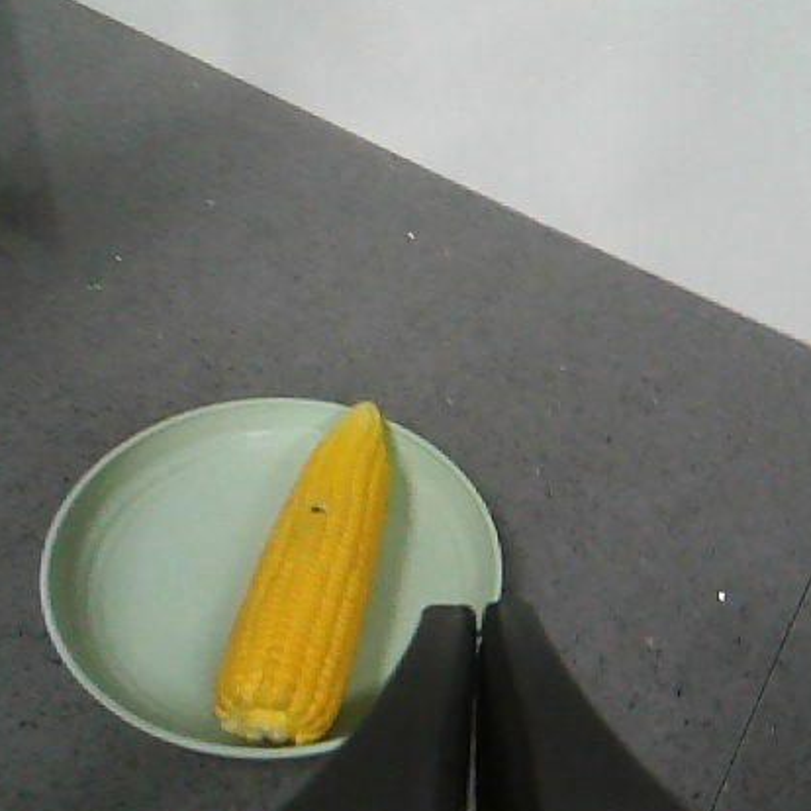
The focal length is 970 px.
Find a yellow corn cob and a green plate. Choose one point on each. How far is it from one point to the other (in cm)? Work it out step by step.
Yellow corn cob: at (288, 661), depth ≈ 36.6 cm
Green plate: at (157, 537), depth ≈ 44.5 cm
Difference in the image plane ≈ 8.5 cm
Depth difference = 44.5 − 36.6 = 7.9 cm
Distance = √(difference in the image plane² + depth difference²) = √(8.5² + 7.9²) = 11.6 cm
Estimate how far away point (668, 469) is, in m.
0.55
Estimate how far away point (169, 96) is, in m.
0.75
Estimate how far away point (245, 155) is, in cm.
71.0
